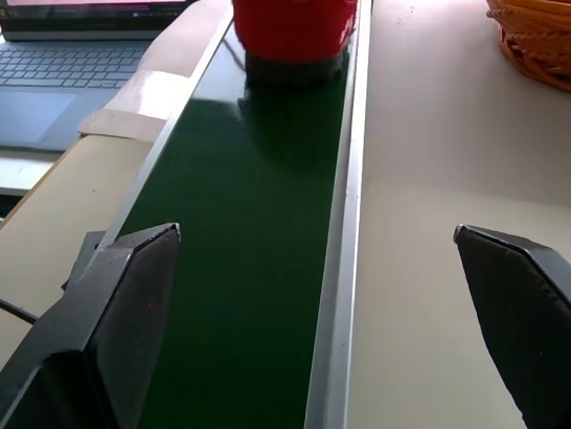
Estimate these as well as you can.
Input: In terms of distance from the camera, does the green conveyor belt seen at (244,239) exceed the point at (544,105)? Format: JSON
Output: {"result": false}
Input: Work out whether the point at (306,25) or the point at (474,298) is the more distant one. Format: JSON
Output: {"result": "point at (306,25)"}
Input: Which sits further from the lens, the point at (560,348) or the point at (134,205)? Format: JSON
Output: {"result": "point at (134,205)"}
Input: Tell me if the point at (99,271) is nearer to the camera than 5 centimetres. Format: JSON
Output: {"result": false}
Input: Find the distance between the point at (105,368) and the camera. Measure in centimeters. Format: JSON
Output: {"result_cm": 6.1}
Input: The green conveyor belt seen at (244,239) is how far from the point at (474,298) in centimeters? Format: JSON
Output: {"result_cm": 8.3}
